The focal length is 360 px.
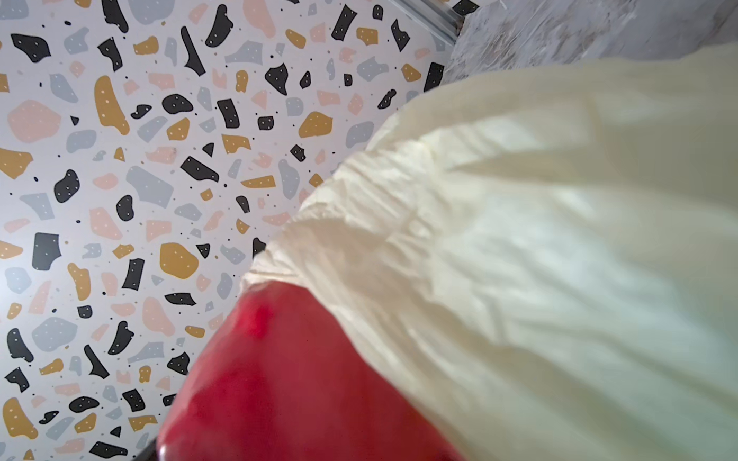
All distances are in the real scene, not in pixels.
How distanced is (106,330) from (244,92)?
1.430 ft

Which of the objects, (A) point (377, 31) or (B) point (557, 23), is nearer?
(B) point (557, 23)

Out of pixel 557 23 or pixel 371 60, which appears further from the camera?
pixel 371 60

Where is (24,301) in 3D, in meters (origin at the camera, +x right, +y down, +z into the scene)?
(-0.535, 0.103, 0.504)

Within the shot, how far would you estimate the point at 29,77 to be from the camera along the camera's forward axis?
47.0cm

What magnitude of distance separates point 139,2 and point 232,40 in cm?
13.0

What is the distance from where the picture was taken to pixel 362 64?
644 millimetres

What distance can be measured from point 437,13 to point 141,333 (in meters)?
0.731

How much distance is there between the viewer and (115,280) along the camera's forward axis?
548mm

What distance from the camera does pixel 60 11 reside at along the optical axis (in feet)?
1.547

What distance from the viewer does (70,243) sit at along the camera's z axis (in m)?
0.518

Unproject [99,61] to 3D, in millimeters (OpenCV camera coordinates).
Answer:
(-390, -227, 497)

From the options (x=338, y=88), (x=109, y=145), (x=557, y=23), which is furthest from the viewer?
(x=338, y=88)

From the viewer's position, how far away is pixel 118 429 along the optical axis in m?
0.582

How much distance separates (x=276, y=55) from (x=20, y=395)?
26.07 inches

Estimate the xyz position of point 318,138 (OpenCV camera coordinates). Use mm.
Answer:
(-94, -151, 638)

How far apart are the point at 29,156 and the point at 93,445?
464mm

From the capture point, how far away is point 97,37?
1.614 feet

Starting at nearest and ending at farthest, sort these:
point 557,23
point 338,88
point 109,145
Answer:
point 557,23
point 109,145
point 338,88

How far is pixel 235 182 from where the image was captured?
597mm

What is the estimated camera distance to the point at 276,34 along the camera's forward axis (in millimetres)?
580

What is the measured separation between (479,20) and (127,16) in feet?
1.725
